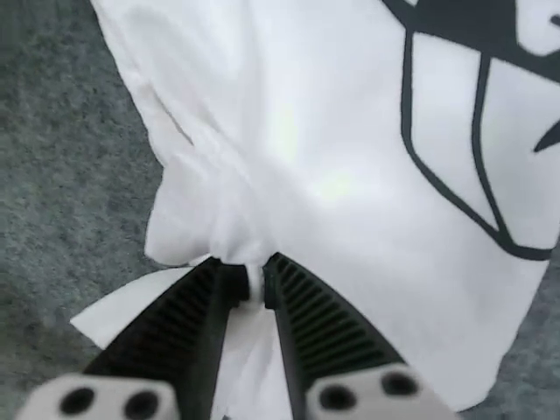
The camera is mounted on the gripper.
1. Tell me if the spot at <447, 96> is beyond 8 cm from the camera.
yes
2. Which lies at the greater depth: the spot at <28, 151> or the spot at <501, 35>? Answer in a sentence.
That's the spot at <28, 151>.
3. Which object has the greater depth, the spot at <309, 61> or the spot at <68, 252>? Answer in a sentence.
The spot at <68, 252> is more distant.
